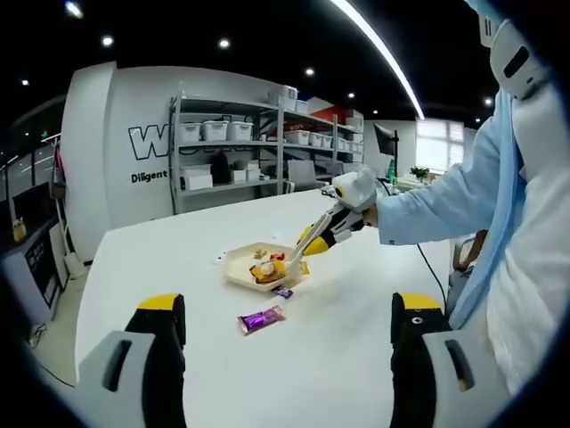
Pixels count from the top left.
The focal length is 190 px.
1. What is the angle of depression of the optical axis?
17 deg
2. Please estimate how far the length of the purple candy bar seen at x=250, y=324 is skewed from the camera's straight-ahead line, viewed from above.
65 deg
